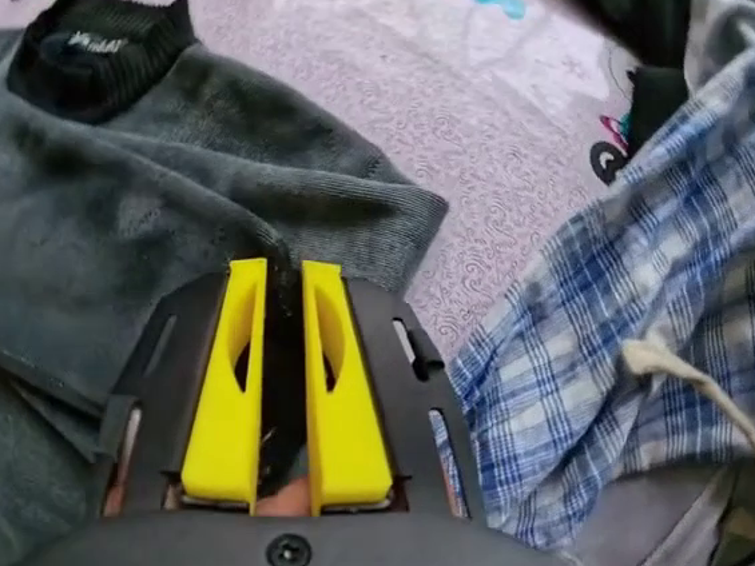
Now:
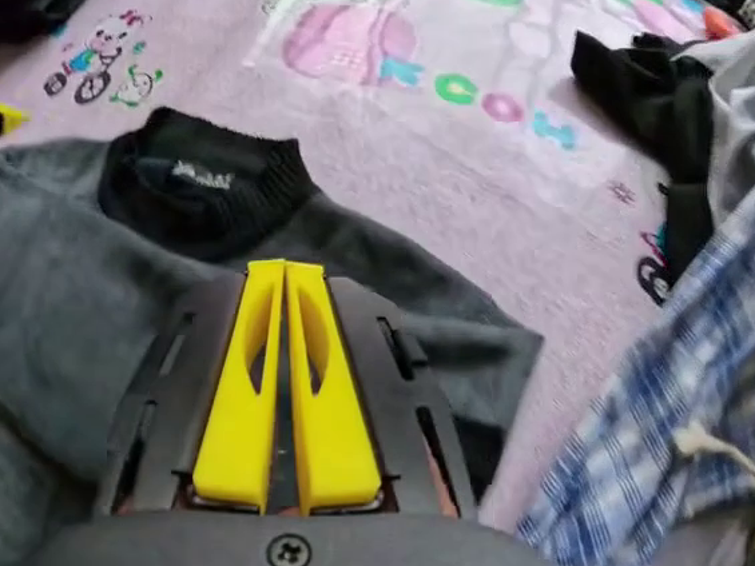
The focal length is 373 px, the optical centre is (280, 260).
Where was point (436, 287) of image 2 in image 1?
[317, 140]
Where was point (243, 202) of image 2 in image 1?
[126, 63]
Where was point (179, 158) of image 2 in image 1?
[78, 29]
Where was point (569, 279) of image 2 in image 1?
[501, 153]
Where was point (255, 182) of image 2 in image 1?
[144, 44]
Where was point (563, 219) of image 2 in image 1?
[498, 87]
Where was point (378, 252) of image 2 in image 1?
[252, 101]
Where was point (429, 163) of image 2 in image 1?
[338, 21]
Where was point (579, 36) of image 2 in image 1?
out of view
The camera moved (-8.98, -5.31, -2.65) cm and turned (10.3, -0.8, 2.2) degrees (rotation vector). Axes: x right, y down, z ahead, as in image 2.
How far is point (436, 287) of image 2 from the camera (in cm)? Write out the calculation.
In image 1: (317, 140)
Lens distortion: too large to triangulate
Depth ≈ 25.9 cm
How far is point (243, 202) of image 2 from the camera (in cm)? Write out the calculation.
In image 1: (126, 63)
Lens distortion: too large to triangulate
Depth ≈ 30.3 cm
